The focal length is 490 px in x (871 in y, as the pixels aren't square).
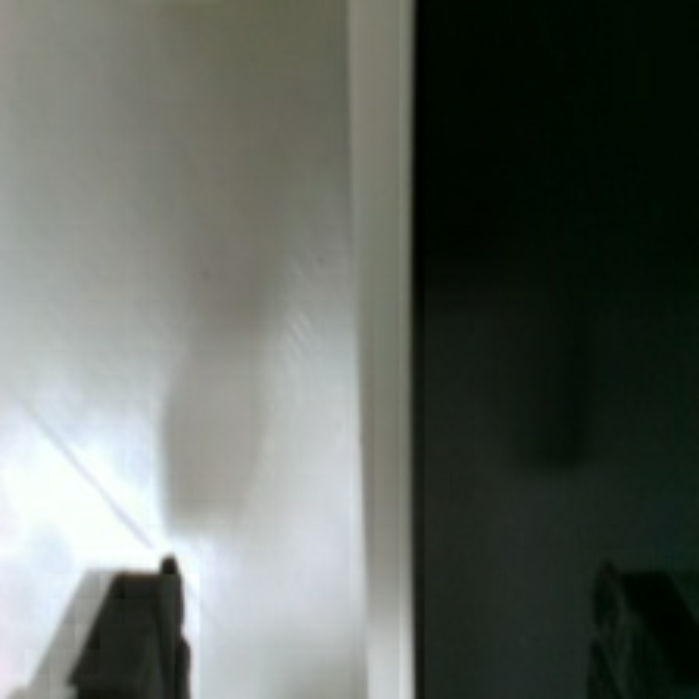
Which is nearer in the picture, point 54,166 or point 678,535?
point 54,166

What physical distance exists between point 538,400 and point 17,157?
0.097 metres

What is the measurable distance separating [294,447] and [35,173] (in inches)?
2.07

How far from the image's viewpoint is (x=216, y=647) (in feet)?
0.352

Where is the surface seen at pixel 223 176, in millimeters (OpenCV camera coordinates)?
(-23, -16, 86)

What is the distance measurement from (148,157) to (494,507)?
0.250 feet

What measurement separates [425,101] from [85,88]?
5.7cm

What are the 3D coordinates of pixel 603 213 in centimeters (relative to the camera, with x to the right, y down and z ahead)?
(4.5, -1.3, 8.9)

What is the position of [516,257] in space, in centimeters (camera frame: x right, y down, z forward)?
(3.0, -0.9, 9.1)

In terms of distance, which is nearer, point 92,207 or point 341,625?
point 92,207

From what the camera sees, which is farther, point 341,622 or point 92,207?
point 341,622

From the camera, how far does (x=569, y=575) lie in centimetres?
10.6

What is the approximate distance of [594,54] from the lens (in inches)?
3.30

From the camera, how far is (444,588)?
0.106 m

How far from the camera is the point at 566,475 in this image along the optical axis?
0.330 ft

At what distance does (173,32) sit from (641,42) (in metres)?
0.078

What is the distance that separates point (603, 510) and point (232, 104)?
86 mm

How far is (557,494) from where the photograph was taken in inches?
4.01

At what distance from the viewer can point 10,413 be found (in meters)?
0.094

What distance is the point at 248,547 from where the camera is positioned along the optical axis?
0.334 feet

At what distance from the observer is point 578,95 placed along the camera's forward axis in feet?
0.279
